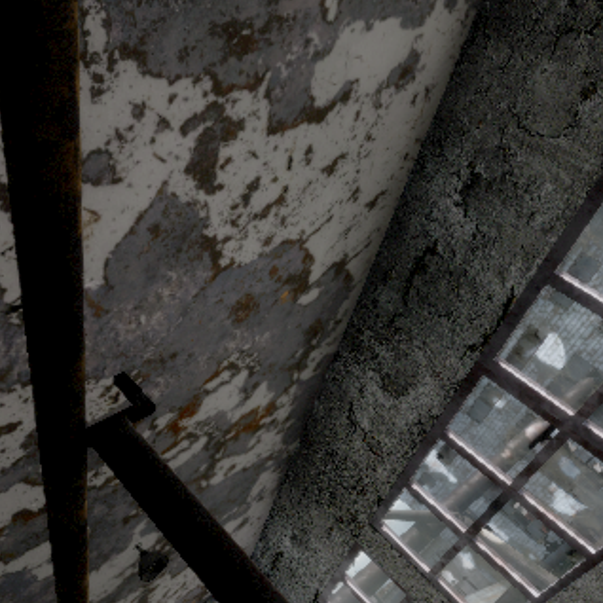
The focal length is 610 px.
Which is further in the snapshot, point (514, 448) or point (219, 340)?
point (514, 448)

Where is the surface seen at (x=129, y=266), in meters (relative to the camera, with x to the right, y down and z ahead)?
(-1.44, -0.28, 4.96)

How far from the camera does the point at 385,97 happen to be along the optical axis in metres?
6.42

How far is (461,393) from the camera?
8297mm

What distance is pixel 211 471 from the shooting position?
883cm

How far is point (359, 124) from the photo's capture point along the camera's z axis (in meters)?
6.33

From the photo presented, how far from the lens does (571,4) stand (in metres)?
6.22

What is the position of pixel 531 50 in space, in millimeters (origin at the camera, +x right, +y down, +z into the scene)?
(2036, -2254, 6536)

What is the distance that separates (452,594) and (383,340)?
14.3 ft

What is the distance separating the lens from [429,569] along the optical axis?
9.85 metres

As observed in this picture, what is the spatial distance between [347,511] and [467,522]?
7.24 m

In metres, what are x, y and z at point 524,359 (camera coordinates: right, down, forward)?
(17.32, 5.11, 52.64)

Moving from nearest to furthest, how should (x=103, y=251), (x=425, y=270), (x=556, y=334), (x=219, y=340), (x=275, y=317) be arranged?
(x=103, y=251) → (x=219, y=340) → (x=275, y=317) → (x=425, y=270) → (x=556, y=334)

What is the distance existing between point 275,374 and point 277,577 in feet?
23.2

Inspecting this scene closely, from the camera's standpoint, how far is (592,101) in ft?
20.8

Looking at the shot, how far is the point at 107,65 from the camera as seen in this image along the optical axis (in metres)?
3.82

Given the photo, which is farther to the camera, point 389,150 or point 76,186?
point 389,150

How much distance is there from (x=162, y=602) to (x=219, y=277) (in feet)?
26.8

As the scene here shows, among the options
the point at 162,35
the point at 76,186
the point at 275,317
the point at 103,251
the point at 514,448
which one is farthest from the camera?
the point at 514,448

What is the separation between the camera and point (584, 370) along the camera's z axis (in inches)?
2045

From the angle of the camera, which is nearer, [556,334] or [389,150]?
[389,150]

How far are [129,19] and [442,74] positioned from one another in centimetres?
403

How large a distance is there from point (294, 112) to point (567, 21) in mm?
2617
